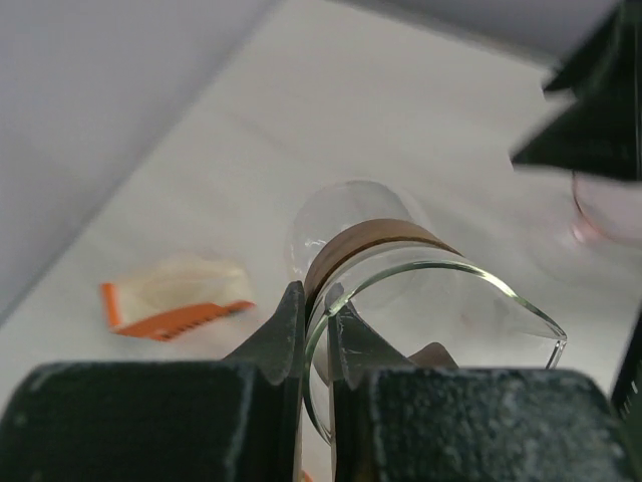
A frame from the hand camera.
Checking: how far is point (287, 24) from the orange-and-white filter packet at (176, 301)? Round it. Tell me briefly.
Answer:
Roughly 54 centimetres in a straight line.
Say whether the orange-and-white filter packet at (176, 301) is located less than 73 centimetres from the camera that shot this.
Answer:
Yes.
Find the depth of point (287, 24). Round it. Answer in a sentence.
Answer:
It's roughly 69 centimetres from the lens.
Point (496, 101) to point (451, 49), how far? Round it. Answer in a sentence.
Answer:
They're about 12 centimetres apart.
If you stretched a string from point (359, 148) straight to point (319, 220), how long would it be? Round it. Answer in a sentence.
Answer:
My estimate is 13 centimetres.
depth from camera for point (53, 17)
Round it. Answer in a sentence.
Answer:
I'd say 43 centimetres.
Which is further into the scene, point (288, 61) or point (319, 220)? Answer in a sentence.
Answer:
Point (288, 61) is deeper.
